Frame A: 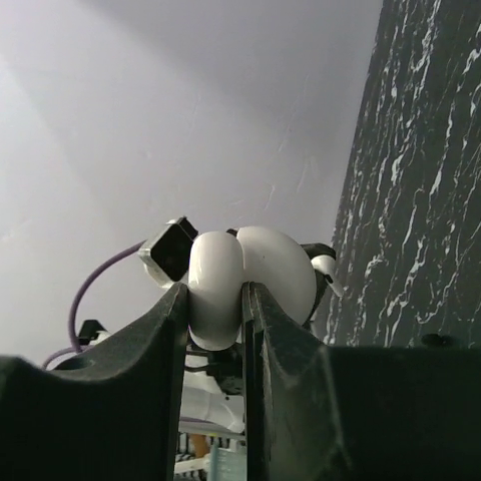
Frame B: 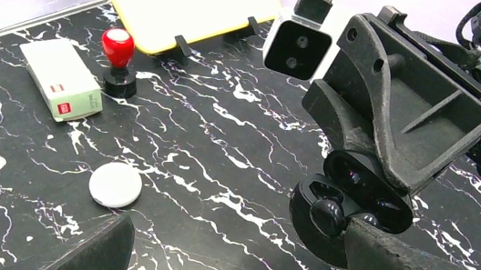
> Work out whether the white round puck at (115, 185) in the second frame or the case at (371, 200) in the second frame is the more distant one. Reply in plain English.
Between the white round puck at (115, 185) in the second frame and the case at (371, 200) in the second frame, the one lying at greater depth is the white round puck.
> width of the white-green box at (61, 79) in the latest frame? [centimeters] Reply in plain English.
The width across the white-green box at (61, 79) in the latest frame works out to 6 centimeters.
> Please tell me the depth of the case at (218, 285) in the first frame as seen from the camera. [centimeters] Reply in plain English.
The case at (218, 285) in the first frame appears at a camera distance of 13 centimeters.
